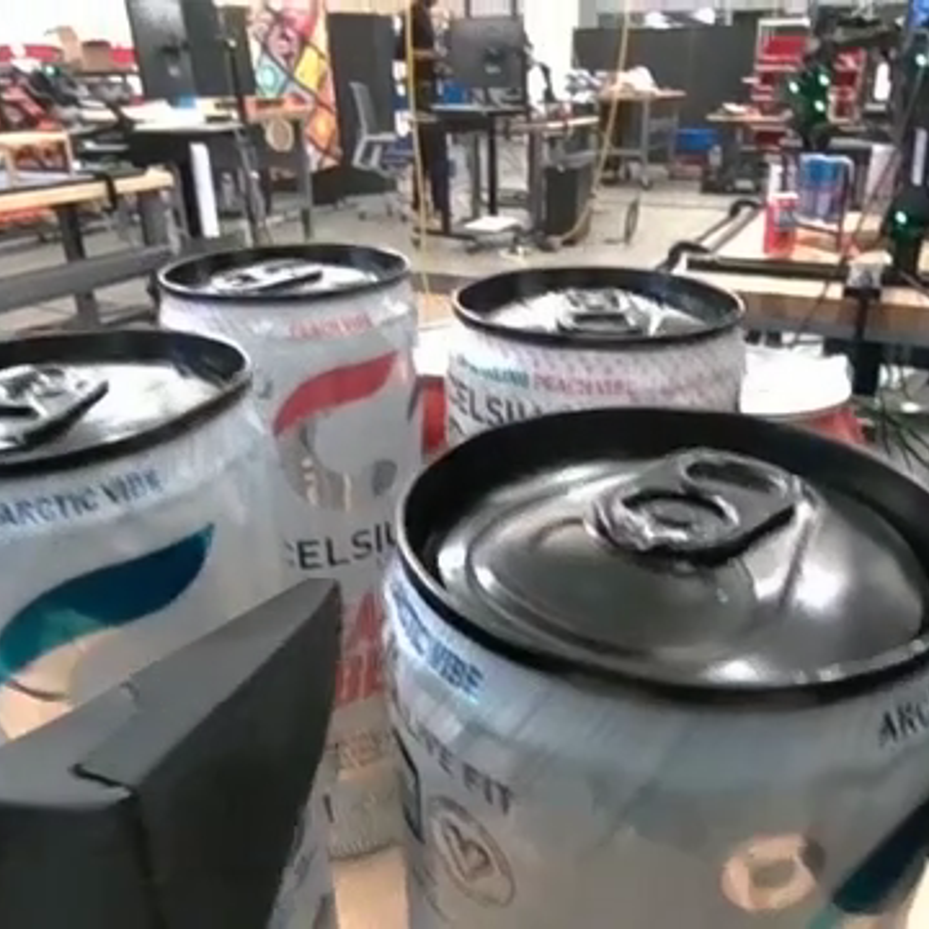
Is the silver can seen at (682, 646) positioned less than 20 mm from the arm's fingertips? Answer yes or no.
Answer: No
